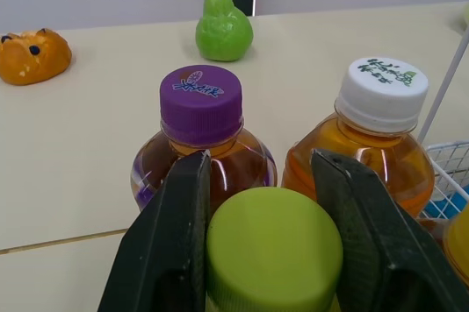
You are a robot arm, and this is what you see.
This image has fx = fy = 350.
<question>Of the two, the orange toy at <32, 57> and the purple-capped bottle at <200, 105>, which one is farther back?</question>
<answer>The orange toy sits farther back.</answer>
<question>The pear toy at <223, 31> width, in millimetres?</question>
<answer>70mm wide.</answer>
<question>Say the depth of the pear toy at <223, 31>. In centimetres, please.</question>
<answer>Looks like 42.2cm.</answer>
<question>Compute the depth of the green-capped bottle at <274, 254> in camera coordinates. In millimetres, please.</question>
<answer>Its depth is about 71mm.</answer>
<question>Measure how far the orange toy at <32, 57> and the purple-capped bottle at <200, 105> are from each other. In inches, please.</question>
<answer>14.1in or so.</answer>
